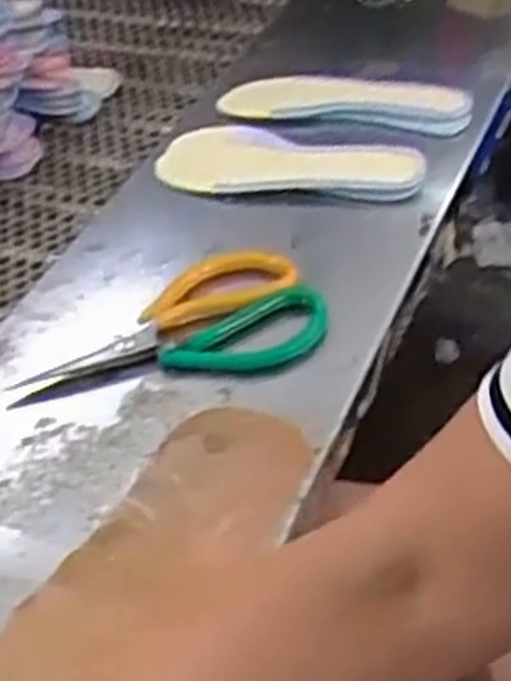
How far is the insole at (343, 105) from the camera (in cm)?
75.2
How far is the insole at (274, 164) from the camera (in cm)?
69.9
